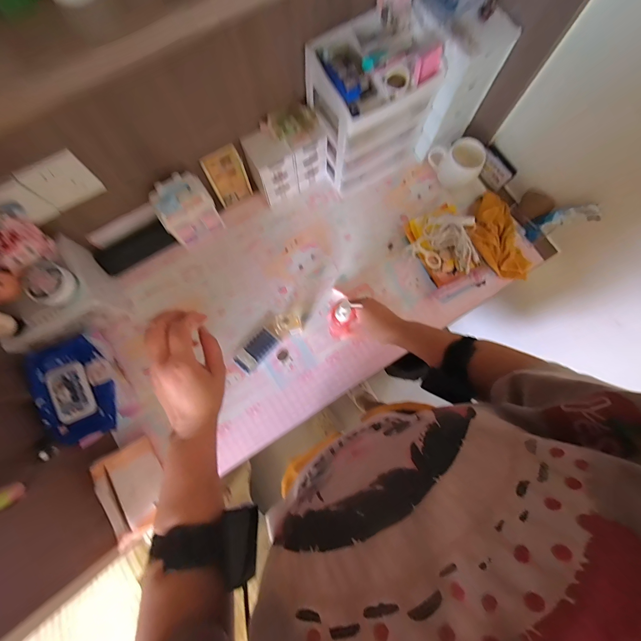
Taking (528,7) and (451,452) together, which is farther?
(528,7)

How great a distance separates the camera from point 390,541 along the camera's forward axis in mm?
207

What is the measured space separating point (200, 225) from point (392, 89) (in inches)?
17.88

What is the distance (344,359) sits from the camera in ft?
2.226

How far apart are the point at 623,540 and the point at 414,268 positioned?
60.5cm

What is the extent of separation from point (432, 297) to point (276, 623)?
61.2cm

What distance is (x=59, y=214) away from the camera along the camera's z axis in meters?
0.552

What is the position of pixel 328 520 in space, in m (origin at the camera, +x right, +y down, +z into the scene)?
(0.006, 0.155, 0.242)

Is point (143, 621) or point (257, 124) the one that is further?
point (257, 124)

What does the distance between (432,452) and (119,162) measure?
0.650 metres

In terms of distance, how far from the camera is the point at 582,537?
0.171 m

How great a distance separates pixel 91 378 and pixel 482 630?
0.655 meters

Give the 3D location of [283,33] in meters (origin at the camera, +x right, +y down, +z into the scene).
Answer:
(-0.060, -0.471, 0.514)

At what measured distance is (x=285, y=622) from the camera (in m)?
0.191

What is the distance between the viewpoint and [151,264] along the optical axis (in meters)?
0.720

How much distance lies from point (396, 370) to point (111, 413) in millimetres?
903

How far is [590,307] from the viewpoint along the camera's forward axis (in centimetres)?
82.9

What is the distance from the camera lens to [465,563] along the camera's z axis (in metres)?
0.181

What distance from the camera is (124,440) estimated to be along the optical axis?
2.131ft

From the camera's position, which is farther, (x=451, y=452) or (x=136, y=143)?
(x=136, y=143)

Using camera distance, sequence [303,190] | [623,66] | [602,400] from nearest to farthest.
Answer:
[602,400]
[623,66]
[303,190]

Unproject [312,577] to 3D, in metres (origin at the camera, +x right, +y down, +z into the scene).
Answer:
(-0.005, 0.171, 0.209)

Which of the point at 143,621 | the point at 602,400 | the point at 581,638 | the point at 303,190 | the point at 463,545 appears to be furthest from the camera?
the point at 303,190
